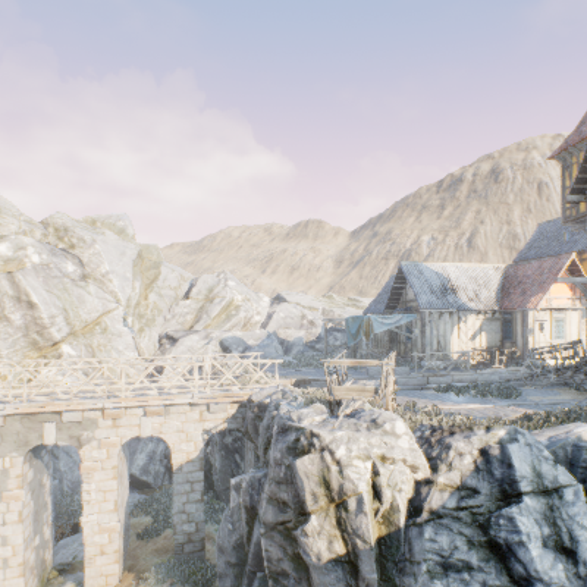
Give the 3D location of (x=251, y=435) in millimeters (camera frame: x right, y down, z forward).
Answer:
(-1443, 5041, 16152)

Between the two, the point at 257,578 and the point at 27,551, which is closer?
the point at 257,578

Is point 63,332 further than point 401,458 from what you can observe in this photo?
Yes

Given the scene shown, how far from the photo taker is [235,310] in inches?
1535

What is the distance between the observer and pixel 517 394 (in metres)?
16.2

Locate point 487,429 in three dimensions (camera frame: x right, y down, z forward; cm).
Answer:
(408, 288, 945)

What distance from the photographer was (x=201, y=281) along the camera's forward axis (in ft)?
135

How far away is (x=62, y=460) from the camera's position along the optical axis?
90.4ft

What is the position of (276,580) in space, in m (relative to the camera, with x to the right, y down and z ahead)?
(-0.41, 7.10, 11.01)

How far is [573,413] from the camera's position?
10503mm

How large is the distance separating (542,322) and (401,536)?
21838mm

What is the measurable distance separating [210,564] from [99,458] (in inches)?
220

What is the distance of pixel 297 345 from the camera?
38.6 metres

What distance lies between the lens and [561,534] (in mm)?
7776

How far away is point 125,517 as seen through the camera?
60.9 ft

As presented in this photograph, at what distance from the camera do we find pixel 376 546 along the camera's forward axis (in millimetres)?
8794

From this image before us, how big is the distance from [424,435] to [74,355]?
27422 mm

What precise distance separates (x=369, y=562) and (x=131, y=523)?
1695 centimetres

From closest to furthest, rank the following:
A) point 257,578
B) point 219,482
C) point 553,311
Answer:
point 257,578 < point 219,482 < point 553,311

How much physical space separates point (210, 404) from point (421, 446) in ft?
30.8

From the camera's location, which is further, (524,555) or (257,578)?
(257,578)

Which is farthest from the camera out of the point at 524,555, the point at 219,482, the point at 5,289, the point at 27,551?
the point at 5,289

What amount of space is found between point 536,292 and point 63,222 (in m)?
34.2
